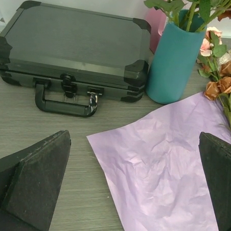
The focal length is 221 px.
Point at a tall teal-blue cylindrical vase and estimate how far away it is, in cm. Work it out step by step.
Pixel: (173, 62)
Opposite edges: (155, 51), (194, 64)
Size in pixels = √((194 − 155)² + (64 − 51)²) = 41 px
Actual size ≈ 8.7 cm
Depth = focal length × actual size ÷ size in pixels = 221 × 8.7 ÷ 41 = 46.9 cm
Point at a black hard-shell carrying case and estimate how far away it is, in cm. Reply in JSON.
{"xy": [69, 42], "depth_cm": 48.5}
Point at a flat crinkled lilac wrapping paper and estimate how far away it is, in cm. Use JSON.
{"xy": [166, 159], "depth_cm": 46.7}
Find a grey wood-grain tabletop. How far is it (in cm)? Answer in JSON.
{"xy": [23, 123], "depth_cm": 47.8}
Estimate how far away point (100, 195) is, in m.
0.421
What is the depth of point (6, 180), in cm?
7.8
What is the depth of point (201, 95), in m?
0.582
